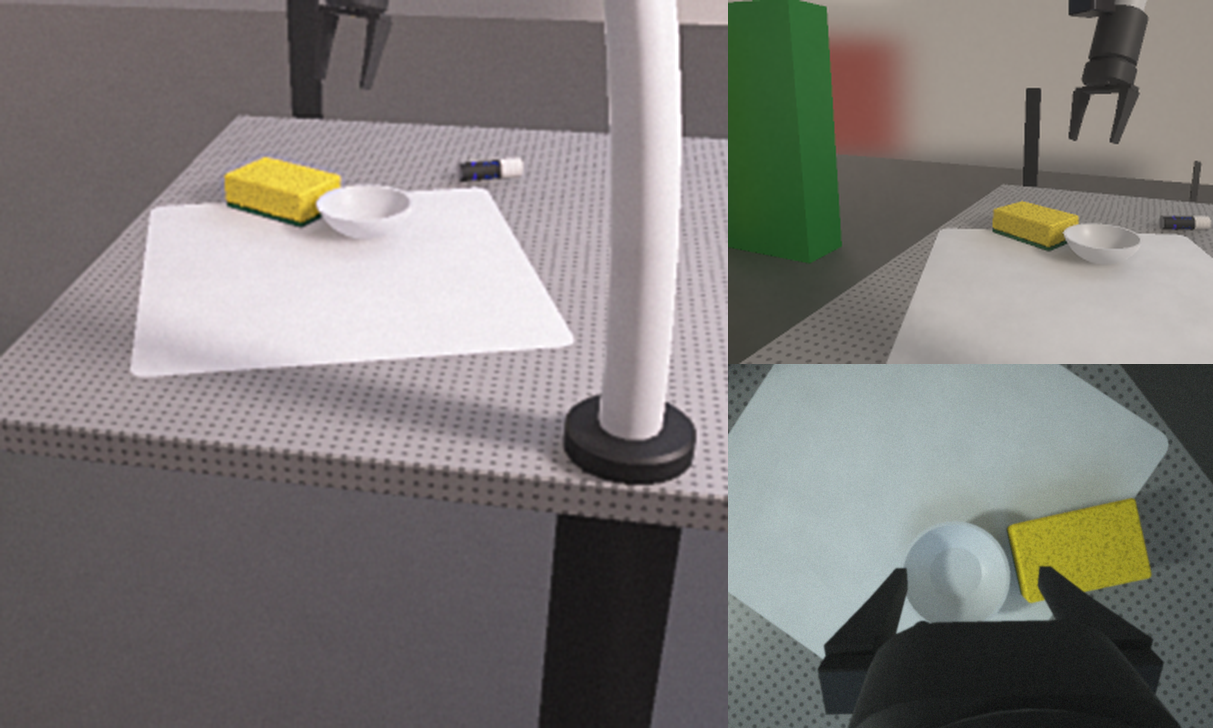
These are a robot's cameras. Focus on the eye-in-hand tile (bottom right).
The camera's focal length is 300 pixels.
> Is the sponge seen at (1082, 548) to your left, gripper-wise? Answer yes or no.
No
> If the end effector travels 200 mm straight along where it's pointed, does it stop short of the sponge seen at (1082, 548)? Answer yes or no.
No
